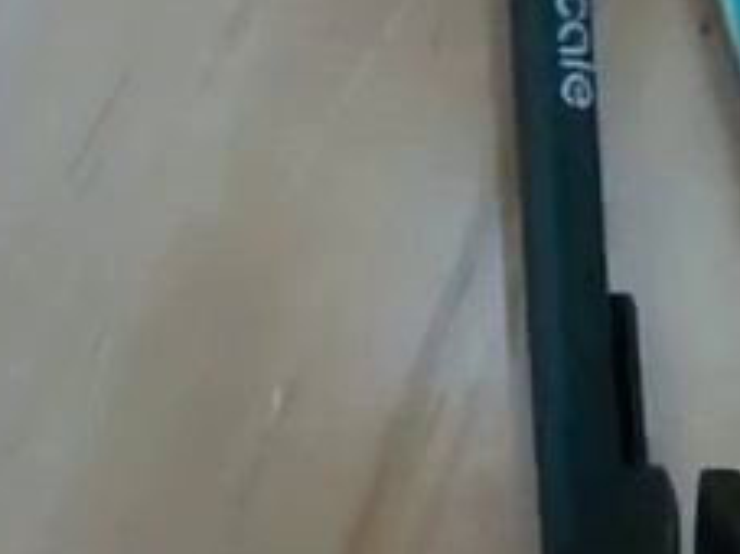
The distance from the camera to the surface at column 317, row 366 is 123mm.
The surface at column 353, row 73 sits 126mm from the camera.
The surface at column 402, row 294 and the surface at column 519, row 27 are 34mm apart.
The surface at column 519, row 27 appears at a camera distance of 125mm.
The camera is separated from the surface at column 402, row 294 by 124mm.
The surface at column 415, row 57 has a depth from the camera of 127mm.
